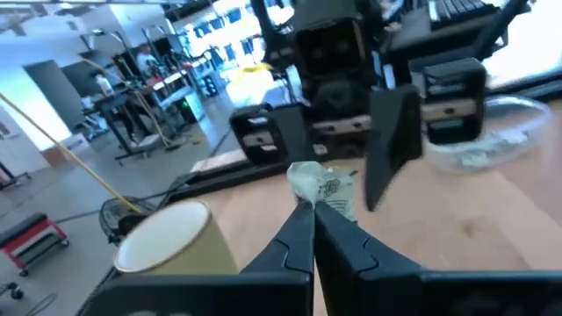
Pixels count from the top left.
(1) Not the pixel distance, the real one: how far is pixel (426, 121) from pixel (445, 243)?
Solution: The distance of pixel (426, 121) from pixel (445, 243) is about 0.149 meters.
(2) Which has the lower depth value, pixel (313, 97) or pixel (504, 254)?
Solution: Pixel (313, 97) and pixel (504, 254) differ in depth, and the closer of them is pixel (313, 97).
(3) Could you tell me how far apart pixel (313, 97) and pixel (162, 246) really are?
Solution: Between pixel (313, 97) and pixel (162, 246), the distance is 0.182 meters.
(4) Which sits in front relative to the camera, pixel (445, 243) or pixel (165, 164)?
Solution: Between pixel (445, 243) and pixel (165, 164), the one more in the foreground is pixel (445, 243).
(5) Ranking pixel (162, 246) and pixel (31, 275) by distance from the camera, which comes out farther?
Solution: As for pixel (162, 246) and pixel (31, 275), the farther away is pixel (31, 275).
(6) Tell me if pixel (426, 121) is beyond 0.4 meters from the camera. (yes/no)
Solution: no
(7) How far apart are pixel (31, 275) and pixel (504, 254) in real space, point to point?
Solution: The estimated distance from pixel (504, 254) to pixel (31, 275) is 3.200 meters.
